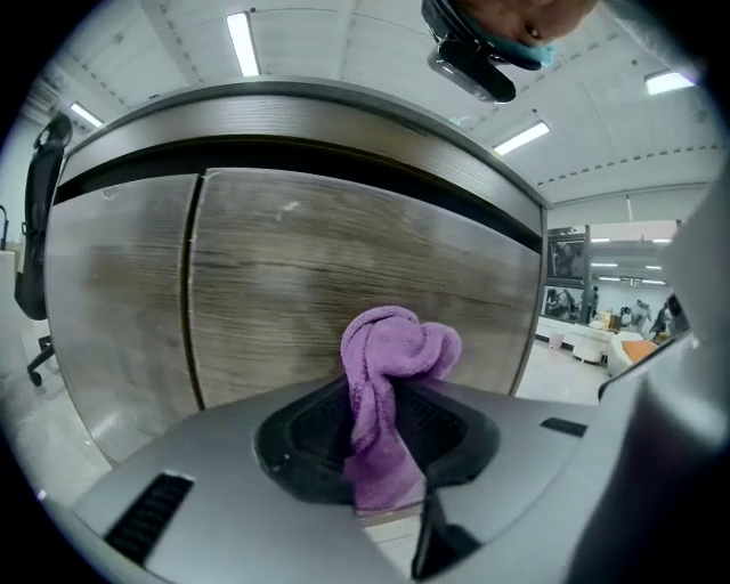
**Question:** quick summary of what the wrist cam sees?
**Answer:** A gripper holds a bunched purple cloth in front of a wood-grain cabinet, with a person's head at the top and a bright room with ceiling lights behind.

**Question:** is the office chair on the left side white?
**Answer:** No, the chair on the left is black.

**Question:** I'd like the distance from the camera to the point at (388,388).
**Answer:** 8.4 cm

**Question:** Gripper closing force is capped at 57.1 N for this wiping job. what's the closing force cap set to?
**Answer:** The gripper closing force cap is 57.1 N.

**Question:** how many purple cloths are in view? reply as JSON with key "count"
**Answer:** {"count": 1}

**Question:** From where this photo was taken, how far away is the wood-grain cabinet door at (342,274)?
**Answer:** 11.6 cm

